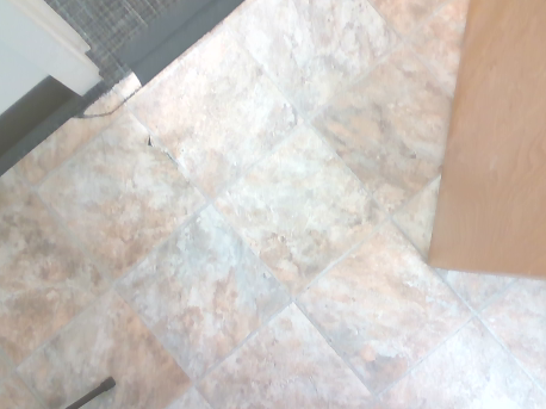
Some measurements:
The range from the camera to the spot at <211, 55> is one hundred twelve centimetres.
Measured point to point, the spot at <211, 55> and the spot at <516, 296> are fifty-nine centimetres apart.
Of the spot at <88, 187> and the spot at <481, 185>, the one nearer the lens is the spot at <481, 185>.
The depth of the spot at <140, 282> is one hundred twelve centimetres.
